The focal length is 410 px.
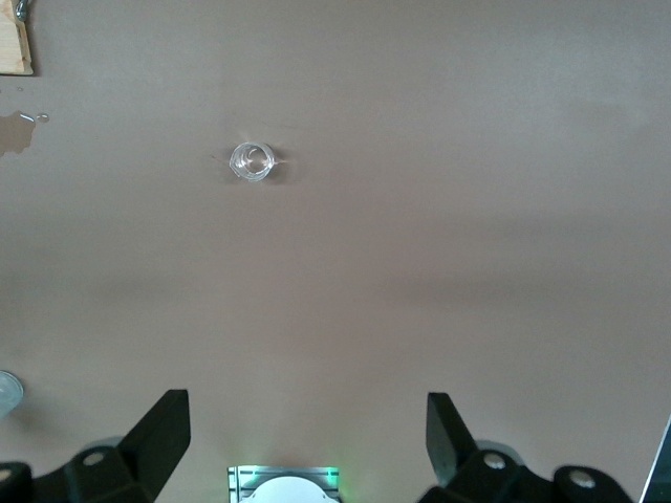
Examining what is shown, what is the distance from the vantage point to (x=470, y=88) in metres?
0.538

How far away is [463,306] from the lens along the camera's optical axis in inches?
24.91

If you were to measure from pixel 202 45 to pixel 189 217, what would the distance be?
0.228m

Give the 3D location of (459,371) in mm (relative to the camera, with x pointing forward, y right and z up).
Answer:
(668, 201, -195)

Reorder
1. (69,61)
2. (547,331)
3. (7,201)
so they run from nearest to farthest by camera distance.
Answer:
(69,61) < (7,201) < (547,331)

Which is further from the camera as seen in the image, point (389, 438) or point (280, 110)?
point (389, 438)

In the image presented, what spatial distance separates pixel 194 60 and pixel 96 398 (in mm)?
555

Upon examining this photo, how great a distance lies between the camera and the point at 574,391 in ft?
2.249

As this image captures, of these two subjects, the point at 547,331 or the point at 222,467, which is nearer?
the point at 547,331

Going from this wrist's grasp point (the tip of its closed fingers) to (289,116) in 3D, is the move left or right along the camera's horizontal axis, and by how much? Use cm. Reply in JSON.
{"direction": "left", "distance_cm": 5.4}

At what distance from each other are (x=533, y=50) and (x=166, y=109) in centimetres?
49.0

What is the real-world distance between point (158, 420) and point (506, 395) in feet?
2.238

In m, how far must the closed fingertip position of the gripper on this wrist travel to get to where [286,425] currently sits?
0.583

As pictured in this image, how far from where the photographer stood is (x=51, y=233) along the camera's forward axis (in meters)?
0.583

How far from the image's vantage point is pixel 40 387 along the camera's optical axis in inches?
25.90

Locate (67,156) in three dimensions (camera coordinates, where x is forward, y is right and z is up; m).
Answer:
(0.551, -0.371, 0.133)

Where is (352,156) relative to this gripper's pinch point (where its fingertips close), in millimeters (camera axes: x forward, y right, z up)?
(397, 31, 194)

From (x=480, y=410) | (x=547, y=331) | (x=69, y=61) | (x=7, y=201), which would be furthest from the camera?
(x=480, y=410)

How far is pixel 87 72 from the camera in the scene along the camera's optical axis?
0.521 meters

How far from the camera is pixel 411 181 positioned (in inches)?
22.58

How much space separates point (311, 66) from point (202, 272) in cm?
33.0

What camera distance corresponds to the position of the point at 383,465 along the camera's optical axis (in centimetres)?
72.2

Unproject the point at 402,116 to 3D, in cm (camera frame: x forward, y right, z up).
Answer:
(54.7, 8.6, 18.5)

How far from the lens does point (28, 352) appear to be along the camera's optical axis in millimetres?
639

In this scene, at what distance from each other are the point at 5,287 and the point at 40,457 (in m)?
0.317

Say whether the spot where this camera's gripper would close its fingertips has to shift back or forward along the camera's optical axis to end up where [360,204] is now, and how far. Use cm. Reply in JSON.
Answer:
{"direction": "forward", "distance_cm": 41.8}

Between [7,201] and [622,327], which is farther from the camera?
[622,327]
